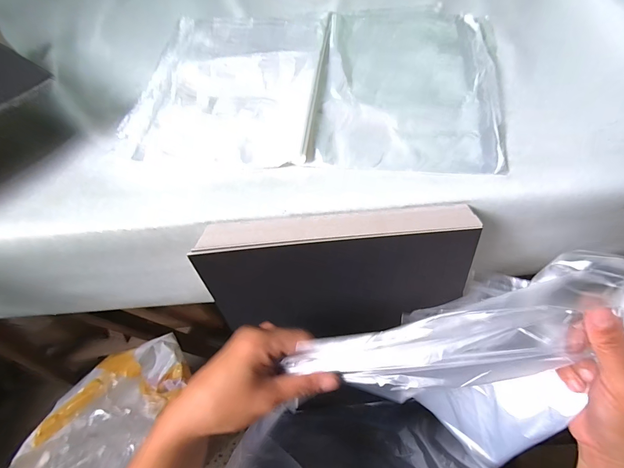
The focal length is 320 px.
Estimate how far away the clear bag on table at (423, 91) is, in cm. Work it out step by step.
Edge pixels: (322, 97), (502, 97)
Actual size ≈ 22.4 cm
Size in the image = 502 − 322 = 180 px
Distance from the camera = focal length × actual size ÷ size in the image = 320 × 22.4 ÷ 180 = 39.8 cm
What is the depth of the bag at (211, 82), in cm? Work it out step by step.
Edge pixels: (118, 127), (313, 127)
Actual size ≈ 24.6 cm
Size in the image = 313 − 118 = 195 px
Distance from the camera = focal length × actual size ÷ size in the image = 320 × 24.6 ÷ 195 = 40.4 cm
